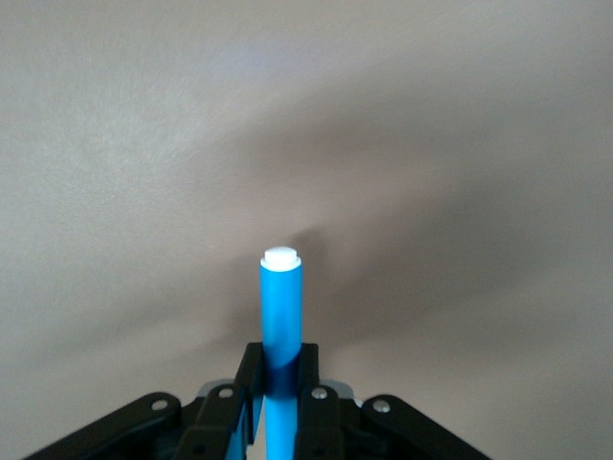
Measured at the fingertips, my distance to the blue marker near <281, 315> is 4 cm.
